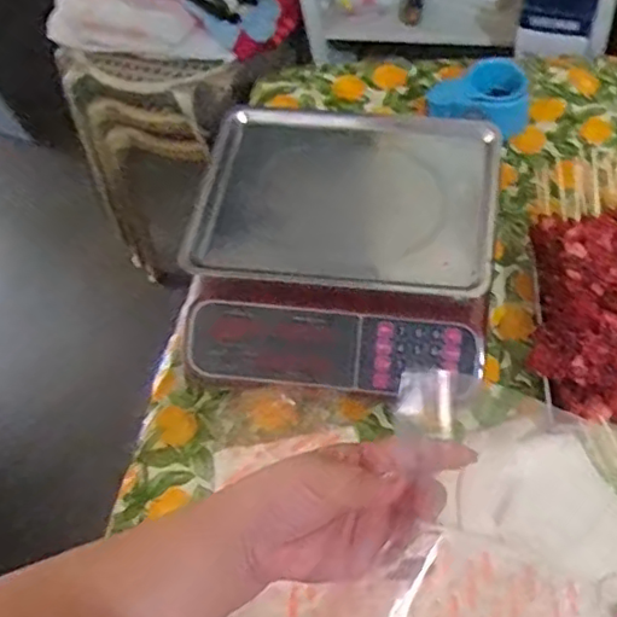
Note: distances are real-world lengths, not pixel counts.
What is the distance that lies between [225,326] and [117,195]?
883 millimetres

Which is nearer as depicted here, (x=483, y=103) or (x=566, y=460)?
(x=566, y=460)

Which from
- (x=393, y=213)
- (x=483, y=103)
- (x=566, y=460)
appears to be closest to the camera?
(x=566, y=460)

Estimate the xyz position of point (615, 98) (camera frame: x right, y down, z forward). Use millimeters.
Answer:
(420, -287, 904)

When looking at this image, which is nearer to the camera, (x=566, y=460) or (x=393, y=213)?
(x=566, y=460)

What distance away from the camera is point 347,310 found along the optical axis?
29.11 inches

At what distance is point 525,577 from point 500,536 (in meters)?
0.065

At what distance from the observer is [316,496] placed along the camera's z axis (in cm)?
40.7

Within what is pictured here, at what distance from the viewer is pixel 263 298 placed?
758 mm

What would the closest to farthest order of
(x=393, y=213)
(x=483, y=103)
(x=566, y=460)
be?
(x=566, y=460)
(x=393, y=213)
(x=483, y=103)

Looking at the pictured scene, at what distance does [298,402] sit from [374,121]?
0.333 m

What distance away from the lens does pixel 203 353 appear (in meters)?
0.778

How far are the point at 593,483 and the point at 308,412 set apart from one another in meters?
0.309

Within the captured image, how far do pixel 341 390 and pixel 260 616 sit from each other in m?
0.236

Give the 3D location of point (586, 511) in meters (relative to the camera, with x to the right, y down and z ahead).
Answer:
(0.279, 0.205, 0.646)

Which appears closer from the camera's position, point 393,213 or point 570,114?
point 393,213

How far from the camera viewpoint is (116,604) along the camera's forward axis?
397 mm

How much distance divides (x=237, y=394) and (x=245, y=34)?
70.1 centimetres

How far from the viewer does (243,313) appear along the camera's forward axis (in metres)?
0.763

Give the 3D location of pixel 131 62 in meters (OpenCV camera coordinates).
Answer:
(-0.288, -0.414, 1.279)

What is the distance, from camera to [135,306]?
5.901 ft

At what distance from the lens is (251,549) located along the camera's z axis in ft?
1.323

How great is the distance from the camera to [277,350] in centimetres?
75.9
